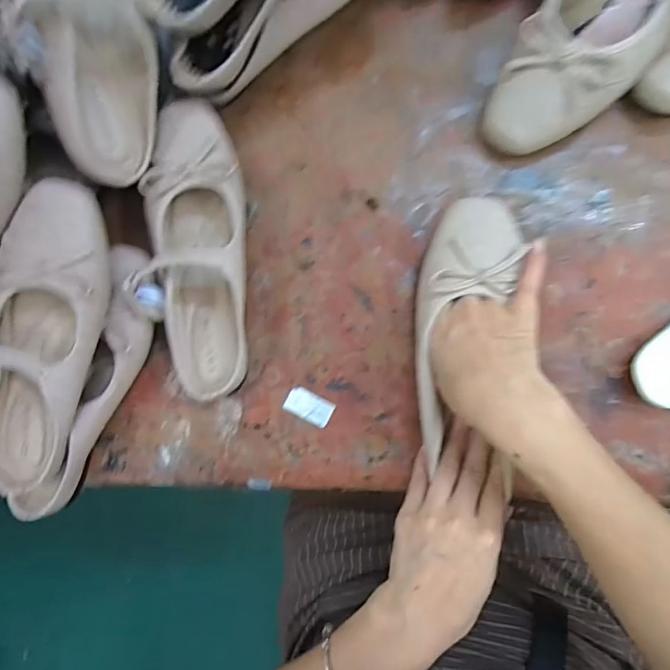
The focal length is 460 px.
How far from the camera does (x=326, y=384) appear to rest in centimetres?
39.5

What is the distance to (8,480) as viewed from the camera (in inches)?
14.70

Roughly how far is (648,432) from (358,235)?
0.912 ft

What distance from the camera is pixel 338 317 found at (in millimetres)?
393

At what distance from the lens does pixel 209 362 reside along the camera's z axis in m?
0.391

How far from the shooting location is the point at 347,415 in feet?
1.286

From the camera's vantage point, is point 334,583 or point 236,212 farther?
point 334,583

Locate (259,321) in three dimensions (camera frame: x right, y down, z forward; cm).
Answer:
(-6.7, -1.2, 40.6)

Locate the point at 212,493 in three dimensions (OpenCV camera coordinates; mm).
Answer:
(-501, 643, 1829)

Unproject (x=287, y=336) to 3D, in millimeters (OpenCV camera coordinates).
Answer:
(-42, 1, 400)

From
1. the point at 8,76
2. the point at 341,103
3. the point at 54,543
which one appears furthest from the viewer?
the point at 54,543

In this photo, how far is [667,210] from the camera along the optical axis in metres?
0.367

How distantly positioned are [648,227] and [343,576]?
0.393 meters

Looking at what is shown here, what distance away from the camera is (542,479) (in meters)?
0.279

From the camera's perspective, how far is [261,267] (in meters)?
0.407

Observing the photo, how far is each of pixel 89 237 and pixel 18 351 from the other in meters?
0.110

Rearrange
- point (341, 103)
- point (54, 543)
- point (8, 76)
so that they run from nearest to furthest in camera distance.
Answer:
point (8, 76), point (341, 103), point (54, 543)

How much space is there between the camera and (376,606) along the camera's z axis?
0.322 metres

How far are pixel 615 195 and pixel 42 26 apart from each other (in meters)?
0.428

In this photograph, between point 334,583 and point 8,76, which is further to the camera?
point 334,583

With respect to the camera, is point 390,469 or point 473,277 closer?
point 473,277

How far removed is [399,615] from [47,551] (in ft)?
5.317

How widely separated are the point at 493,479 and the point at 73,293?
0.342 metres
